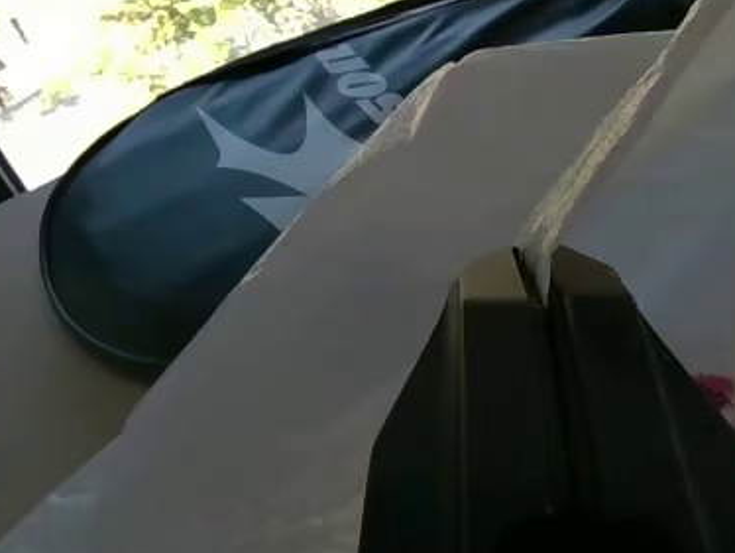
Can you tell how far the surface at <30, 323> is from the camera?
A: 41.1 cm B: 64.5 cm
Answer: A
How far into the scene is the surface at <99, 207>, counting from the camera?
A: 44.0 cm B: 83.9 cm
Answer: A
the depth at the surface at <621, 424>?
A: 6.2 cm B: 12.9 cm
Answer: A
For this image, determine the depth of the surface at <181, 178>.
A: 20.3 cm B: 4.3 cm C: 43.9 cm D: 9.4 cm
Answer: C
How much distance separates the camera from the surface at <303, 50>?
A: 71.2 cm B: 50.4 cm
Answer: B
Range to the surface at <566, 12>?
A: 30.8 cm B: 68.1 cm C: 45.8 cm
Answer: C
